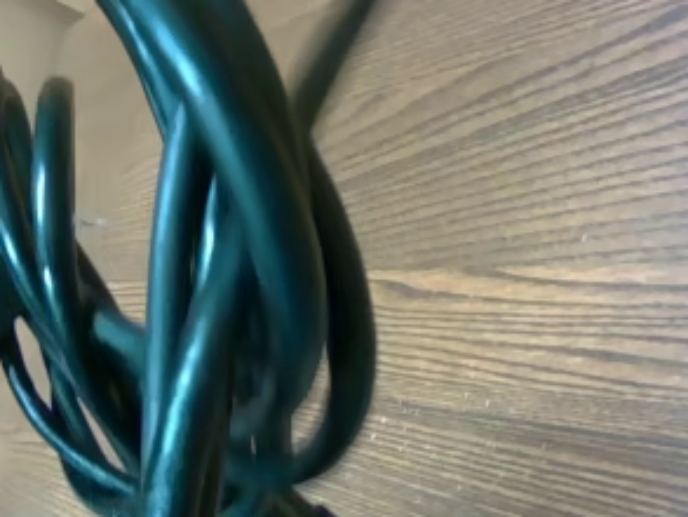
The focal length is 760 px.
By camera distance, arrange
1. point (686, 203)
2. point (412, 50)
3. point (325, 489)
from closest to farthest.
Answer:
point (686, 203) < point (325, 489) < point (412, 50)

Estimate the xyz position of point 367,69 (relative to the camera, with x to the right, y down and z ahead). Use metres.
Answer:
(0.013, -0.125, 0.524)

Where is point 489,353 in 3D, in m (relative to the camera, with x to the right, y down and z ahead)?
(0.068, 0.047, 0.392)

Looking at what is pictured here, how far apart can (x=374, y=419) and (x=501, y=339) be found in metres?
0.085

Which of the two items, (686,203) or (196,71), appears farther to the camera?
(686,203)

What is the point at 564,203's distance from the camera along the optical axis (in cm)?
38.9

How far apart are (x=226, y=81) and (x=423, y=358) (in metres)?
0.362

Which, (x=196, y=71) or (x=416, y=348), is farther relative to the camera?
(x=416, y=348)

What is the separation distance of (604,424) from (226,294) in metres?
0.302

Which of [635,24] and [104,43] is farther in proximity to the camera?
[104,43]

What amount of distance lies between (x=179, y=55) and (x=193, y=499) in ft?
0.137

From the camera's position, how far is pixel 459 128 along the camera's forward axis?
451 mm

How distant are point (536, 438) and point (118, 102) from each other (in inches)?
24.21

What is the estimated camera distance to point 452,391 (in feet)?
1.312

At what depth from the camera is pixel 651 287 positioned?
348 mm

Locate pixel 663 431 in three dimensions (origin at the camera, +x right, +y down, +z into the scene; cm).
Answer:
(12.2, 6.8, 32.6)

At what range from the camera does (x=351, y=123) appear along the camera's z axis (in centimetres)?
51.9

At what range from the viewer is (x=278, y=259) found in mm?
71

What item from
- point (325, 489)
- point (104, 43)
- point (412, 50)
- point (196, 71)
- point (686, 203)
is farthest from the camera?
point (104, 43)

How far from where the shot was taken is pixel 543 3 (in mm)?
436

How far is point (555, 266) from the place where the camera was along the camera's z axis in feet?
1.255

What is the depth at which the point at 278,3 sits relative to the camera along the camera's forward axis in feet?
2.073
